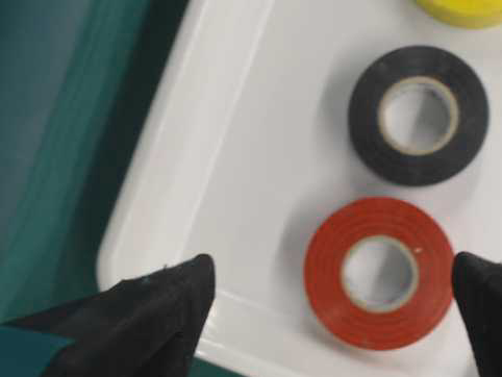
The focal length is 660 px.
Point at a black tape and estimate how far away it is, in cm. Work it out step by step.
Location: (401, 167)
Edge pixels: (348, 115), (487, 115)
Span in pixels = 487 − 348 = 139 px
Physical span ≈ 6.5 cm
Distance from the camera = focal length × physical span ÷ span in pixels = 660 × 6.5 ÷ 139 = 30.9 cm
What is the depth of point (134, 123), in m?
0.341
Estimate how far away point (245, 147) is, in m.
0.337
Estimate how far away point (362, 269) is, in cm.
33.6
